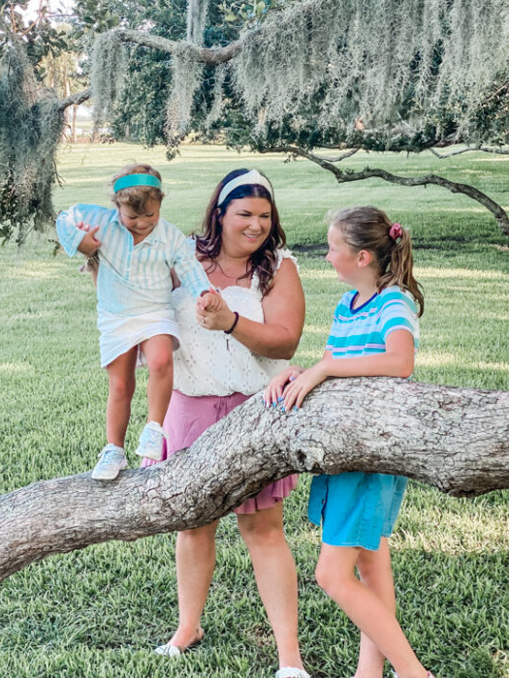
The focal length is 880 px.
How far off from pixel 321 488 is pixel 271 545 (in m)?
0.33

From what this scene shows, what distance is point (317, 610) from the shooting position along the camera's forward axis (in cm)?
346

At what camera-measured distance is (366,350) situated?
262 centimetres

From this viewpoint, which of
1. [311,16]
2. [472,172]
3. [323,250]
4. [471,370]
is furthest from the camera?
[472,172]

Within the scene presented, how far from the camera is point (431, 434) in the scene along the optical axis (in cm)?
234

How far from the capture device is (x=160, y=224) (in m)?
2.91

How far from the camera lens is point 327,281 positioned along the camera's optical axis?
456 inches

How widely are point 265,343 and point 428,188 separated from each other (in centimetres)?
2210

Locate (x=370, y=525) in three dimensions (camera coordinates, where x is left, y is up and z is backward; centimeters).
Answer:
(-34, -55, -265)

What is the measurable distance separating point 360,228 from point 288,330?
43 centimetres

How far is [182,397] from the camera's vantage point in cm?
304

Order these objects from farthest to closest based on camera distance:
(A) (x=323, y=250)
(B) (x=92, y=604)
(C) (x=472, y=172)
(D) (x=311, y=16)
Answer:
(C) (x=472, y=172)
(A) (x=323, y=250)
(D) (x=311, y=16)
(B) (x=92, y=604)

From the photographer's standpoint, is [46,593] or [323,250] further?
[323,250]

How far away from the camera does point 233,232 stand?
2805 millimetres

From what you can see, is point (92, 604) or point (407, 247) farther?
point (92, 604)

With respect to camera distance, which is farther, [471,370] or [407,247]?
[471,370]

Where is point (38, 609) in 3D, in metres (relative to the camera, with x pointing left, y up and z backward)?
(0.85, -1.06, -3.51)

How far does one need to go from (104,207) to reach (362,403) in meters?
1.16

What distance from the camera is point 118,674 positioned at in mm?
2996

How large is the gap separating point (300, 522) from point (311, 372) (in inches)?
79.0

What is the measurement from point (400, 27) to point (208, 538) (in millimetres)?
3172

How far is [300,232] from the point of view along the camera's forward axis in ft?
52.0

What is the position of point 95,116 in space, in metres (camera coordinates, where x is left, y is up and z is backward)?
(0.90, 1.26, -4.92)
